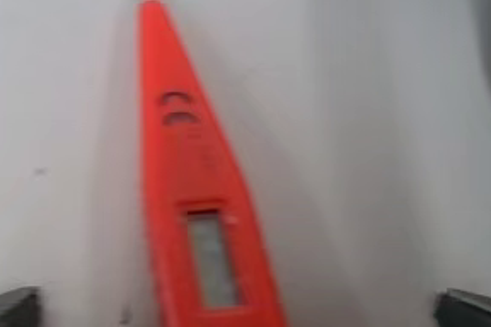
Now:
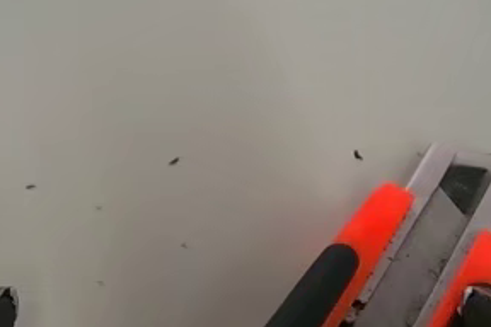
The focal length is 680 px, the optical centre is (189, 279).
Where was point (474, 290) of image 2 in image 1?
on the gripper
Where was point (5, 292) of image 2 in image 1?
on the gripper
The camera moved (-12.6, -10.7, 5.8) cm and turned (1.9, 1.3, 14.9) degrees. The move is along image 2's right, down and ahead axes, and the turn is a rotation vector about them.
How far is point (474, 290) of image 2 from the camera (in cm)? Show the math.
In image 1: it moves with the camera, so can't triangulate
Estimated depth ≈ 10.0 cm
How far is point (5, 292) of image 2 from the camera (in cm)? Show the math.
In image 1: it moves with the camera, so can't triangulate
Estimated depth ≈ 9.5 cm
